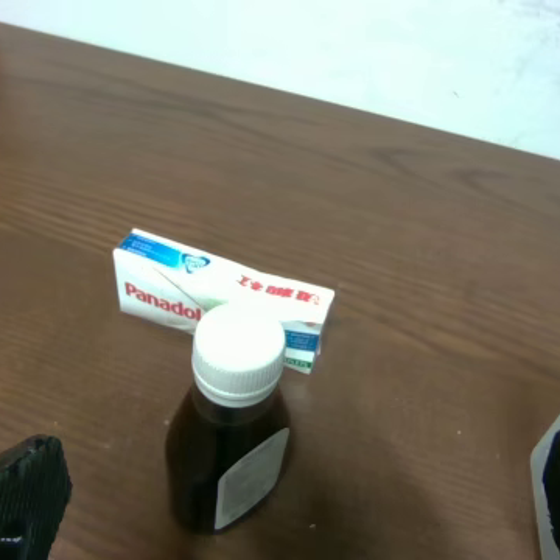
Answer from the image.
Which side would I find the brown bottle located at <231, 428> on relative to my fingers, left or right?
Left

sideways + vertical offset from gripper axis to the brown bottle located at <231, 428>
Left by 0.021 m, down by 0.048 m

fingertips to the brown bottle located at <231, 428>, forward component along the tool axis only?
0.061 m

